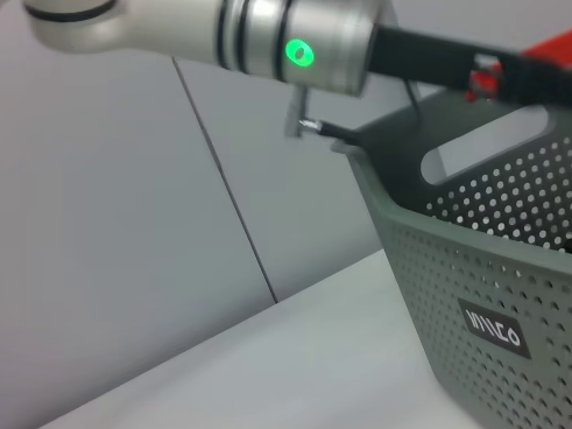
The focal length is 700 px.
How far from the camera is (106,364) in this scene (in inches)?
32.28

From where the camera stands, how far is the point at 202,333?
851 millimetres

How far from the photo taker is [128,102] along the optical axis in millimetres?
790

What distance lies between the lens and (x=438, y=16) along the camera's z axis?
30.35 inches

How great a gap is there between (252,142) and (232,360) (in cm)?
26.2

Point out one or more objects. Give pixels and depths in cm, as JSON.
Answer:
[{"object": "bin", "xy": [518, 299], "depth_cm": 31.6}]

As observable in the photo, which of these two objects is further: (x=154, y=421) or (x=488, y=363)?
(x=154, y=421)

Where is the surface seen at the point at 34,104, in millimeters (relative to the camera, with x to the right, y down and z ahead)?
(-267, -117, 761)

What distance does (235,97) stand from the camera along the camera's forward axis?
82.6 cm

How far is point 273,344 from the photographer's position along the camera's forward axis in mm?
725

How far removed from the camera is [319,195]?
34.39 inches

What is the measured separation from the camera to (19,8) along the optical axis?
2.441 ft

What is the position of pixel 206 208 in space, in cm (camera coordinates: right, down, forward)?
(-9.4, -0.8, 83.3)

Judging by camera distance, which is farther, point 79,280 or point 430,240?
point 79,280

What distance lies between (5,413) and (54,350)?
8.6 cm

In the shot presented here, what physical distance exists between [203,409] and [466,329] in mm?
333

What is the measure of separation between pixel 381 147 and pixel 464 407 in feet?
0.629

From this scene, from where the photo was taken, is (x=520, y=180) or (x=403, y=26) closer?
(x=520, y=180)
